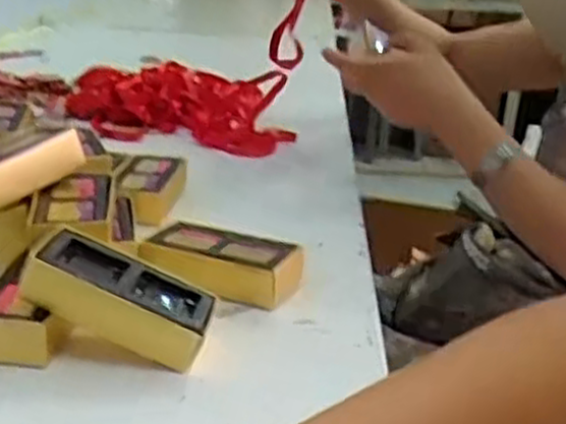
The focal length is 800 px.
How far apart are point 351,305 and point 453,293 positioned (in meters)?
0.339

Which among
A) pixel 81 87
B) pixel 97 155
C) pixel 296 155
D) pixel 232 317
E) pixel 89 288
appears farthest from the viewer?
pixel 81 87

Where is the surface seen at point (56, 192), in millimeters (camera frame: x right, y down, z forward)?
(-170, -14, 598)

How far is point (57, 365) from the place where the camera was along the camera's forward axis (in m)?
0.492

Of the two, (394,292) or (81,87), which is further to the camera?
(81,87)

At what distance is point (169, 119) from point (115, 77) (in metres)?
0.138

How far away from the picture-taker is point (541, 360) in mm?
304

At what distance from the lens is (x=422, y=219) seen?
1650 millimetres

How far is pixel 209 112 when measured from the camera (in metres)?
1.051

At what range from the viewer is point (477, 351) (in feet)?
1.006

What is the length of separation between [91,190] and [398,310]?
0.430 meters

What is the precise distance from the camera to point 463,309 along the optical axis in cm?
88.6

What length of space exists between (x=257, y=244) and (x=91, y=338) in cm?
16.1

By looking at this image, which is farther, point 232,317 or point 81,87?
point 81,87

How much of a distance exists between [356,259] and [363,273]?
2.3cm

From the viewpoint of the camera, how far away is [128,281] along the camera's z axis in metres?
0.504

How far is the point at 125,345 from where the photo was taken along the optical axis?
488 mm

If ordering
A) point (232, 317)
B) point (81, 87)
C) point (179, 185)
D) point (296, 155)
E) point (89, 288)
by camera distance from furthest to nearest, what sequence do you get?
point (81, 87), point (296, 155), point (179, 185), point (232, 317), point (89, 288)

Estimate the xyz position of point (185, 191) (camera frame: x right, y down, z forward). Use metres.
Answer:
(-0.100, -0.021, 0.817)

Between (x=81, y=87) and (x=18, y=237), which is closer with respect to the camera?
(x=18, y=237)

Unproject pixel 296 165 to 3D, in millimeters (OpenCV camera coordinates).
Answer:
(15, -52, 900)

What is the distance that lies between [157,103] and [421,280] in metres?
0.409

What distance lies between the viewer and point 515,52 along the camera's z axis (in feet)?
3.481
